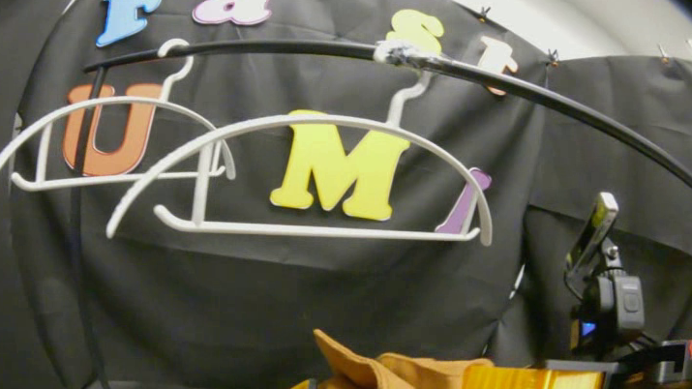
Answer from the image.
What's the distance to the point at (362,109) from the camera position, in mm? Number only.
785

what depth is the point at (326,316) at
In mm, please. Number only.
825

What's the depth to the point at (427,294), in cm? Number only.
88

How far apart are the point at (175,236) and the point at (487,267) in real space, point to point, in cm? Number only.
92

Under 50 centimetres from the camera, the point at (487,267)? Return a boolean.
false

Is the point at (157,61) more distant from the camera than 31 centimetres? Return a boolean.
true

